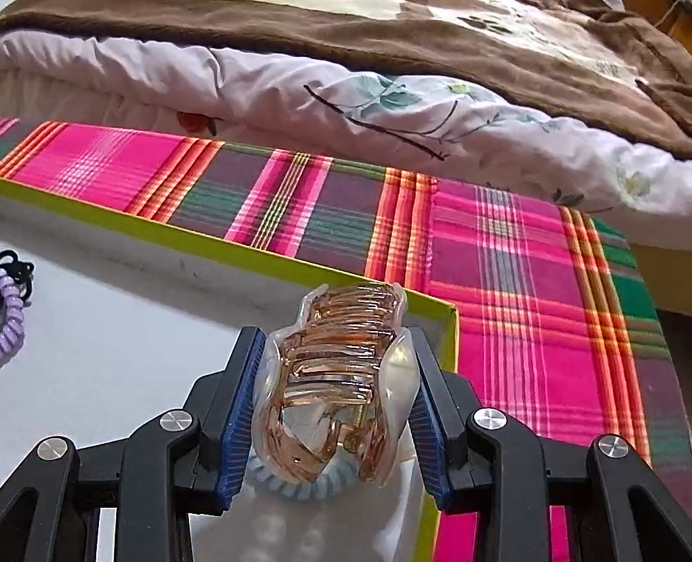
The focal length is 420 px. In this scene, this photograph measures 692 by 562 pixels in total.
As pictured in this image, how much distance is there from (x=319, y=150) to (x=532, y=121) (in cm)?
27.9

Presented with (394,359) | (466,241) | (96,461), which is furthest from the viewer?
(466,241)

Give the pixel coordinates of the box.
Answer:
(192, 240)

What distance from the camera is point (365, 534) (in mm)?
131

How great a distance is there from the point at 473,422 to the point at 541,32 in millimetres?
1205

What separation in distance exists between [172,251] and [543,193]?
46.9 cm

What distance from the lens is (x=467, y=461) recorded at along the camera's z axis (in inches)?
3.01

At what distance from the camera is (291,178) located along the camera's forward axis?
0.258 m

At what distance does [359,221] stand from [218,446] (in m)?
0.180

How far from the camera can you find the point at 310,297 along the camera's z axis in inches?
5.27

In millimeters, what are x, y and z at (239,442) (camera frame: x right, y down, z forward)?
(-22, 35, 84)

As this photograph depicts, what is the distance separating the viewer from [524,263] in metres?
0.235

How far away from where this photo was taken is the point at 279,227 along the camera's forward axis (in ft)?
0.751

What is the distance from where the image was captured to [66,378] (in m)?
0.149

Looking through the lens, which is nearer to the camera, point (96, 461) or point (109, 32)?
point (96, 461)

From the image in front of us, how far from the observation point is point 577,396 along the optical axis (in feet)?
0.589

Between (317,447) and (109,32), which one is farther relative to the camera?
(109,32)

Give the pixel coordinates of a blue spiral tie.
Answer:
[297,491]

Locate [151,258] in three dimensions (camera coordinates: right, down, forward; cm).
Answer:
(-9.0, -0.9, 18.1)
